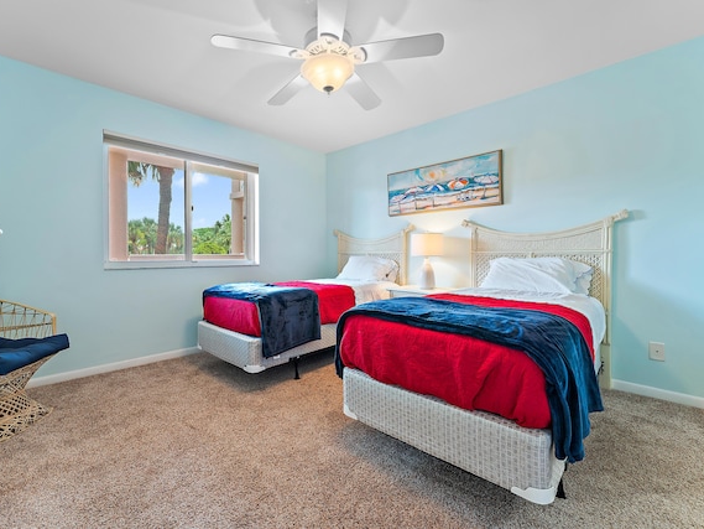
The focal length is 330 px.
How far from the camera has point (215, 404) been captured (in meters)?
2.25

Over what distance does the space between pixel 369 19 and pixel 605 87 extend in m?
1.97

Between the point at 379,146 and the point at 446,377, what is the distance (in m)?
3.35

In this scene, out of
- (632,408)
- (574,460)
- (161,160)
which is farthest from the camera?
(161,160)

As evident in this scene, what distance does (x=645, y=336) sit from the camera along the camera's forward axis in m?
2.55

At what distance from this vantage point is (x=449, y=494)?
1.43 m

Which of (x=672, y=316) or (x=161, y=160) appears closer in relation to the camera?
(x=672, y=316)

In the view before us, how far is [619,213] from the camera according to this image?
102 inches

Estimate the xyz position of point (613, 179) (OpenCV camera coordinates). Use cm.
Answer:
(202, -66, 266)

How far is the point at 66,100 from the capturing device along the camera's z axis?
260cm

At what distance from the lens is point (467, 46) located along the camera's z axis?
2.34m

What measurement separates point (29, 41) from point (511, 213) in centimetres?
399

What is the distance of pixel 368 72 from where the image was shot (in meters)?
2.65

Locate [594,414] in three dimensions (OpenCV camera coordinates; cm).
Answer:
(156, 97, 221)

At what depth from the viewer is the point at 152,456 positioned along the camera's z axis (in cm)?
166

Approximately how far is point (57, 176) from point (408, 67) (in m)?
2.95

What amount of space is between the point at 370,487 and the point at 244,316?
5.14 ft

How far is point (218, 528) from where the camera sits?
48.0 inches

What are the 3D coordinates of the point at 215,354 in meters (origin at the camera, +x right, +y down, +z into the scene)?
(-1.18, 0.78, 2.80)

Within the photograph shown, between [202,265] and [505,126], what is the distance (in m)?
3.33

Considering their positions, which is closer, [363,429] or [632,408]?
[363,429]

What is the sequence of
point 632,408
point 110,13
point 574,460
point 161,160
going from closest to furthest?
1. point 574,460
2. point 110,13
3. point 632,408
4. point 161,160

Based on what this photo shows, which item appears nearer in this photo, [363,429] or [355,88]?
[363,429]
